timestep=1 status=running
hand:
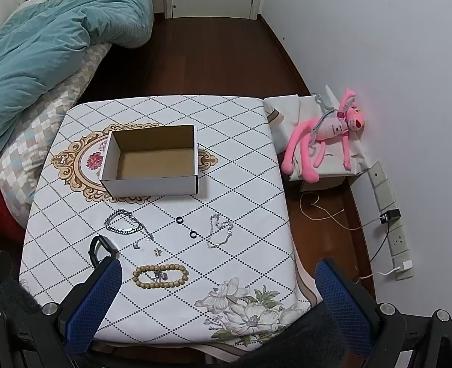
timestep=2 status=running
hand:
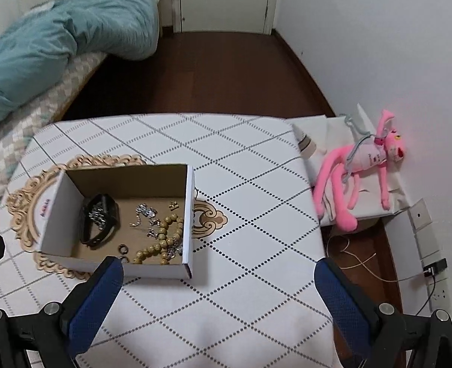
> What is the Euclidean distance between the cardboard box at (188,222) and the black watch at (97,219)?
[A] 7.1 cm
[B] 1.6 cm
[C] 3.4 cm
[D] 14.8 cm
[D]
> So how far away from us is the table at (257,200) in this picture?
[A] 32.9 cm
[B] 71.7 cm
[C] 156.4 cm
[A]
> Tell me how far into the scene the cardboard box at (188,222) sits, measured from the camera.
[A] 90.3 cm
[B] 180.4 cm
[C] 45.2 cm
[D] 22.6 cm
[D]
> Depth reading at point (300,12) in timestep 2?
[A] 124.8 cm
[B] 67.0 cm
[A]
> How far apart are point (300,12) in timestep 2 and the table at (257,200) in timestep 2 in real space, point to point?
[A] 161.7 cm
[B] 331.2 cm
[A]
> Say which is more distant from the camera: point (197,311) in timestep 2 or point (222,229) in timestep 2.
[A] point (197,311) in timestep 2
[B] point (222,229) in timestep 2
[B]
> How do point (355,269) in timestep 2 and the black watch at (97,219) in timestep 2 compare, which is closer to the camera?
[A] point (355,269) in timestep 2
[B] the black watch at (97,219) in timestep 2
[B]
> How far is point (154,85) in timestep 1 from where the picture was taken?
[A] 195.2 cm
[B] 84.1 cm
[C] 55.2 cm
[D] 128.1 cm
[D]
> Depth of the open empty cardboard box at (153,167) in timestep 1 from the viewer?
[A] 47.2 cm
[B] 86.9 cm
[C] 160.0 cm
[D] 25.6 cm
[A]
